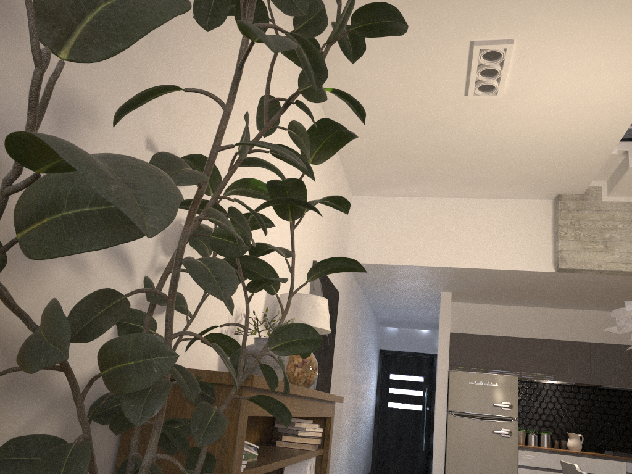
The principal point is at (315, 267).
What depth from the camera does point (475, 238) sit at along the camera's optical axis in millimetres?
6063

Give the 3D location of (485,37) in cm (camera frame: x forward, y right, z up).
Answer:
(360, 112, 151)

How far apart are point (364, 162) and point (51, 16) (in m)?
5.10

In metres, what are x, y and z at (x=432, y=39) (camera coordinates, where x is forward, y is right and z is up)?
(3.66, 0.78, 1.53)

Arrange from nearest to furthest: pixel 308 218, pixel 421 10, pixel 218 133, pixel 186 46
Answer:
pixel 218 133 → pixel 186 46 → pixel 421 10 → pixel 308 218

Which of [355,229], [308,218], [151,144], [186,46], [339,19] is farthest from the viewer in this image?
[355,229]

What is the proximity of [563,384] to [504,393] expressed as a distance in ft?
3.61

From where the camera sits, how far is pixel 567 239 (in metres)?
5.69

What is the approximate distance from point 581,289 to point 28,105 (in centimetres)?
674

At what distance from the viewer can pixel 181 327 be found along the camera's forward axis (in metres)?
2.25

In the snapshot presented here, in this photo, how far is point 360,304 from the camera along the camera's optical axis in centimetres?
757

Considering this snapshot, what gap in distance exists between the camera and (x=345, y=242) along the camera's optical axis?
20.2ft

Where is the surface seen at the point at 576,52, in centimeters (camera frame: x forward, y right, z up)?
(364, 174, 143)

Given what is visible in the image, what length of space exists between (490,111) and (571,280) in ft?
8.43

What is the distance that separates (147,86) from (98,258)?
0.65 m

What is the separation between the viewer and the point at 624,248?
5551mm

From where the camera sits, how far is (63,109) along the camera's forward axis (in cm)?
150

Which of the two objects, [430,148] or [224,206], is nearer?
[224,206]

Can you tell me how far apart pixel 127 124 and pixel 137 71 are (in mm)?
196

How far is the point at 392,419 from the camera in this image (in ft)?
33.7

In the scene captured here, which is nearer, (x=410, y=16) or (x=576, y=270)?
(x=410, y=16)

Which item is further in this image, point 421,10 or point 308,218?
point 308,218

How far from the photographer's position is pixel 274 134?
3.37 m
